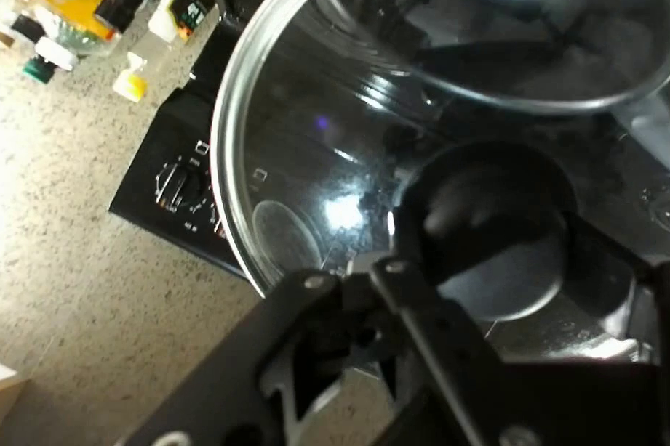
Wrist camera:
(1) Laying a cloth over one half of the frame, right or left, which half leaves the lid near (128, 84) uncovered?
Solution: right
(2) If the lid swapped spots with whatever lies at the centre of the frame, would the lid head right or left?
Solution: right
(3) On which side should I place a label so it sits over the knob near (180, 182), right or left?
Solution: left
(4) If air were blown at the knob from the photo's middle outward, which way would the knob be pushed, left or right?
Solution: left
